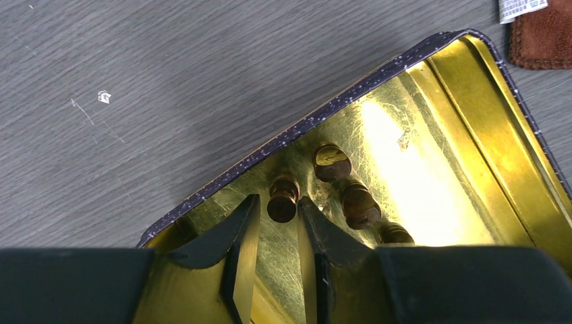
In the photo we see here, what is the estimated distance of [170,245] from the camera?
148mm

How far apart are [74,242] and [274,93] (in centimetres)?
16.4

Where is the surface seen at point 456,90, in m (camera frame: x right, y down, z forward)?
(0.087, -0.038, 0.145)

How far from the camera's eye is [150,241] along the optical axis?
0.13 metres

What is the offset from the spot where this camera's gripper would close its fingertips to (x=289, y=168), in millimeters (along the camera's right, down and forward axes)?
(7, -16, 17)

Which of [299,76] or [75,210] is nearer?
[299,76]

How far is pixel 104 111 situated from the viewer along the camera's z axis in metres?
0.17

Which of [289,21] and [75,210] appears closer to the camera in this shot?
[289,21]

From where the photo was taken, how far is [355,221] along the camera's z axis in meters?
0.13

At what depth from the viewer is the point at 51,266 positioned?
1.29 inches

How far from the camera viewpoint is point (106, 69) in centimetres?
16.5

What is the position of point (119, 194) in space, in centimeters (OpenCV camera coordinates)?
(-10.2, 1.8, 18.1)

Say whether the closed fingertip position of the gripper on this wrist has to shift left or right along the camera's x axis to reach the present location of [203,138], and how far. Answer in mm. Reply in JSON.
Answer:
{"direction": "left", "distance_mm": 43}

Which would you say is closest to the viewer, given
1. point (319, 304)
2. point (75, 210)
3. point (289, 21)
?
point (319, 304)

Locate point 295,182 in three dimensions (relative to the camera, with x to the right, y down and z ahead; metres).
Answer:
(0.007, 0.009, 0.163)

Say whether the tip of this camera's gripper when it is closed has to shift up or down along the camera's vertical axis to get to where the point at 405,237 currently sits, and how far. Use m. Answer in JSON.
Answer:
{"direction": "down", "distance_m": 0.021}

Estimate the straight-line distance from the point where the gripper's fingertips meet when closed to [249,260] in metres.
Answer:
0.05

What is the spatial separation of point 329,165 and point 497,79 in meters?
0.07

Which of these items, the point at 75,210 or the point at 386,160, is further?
the point at 75,210

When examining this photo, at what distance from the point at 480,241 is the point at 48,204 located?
268 millimetres

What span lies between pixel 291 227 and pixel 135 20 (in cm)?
14.5

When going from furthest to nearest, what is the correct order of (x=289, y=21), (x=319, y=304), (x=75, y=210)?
(x=75, y=210) > (x=289, y=21) > (x=319, y=304)

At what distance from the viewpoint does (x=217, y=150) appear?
0.17 meters

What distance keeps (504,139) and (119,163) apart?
8.06 inches

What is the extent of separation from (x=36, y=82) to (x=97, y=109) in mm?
38

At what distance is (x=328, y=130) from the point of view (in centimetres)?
16.1

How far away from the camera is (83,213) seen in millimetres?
185
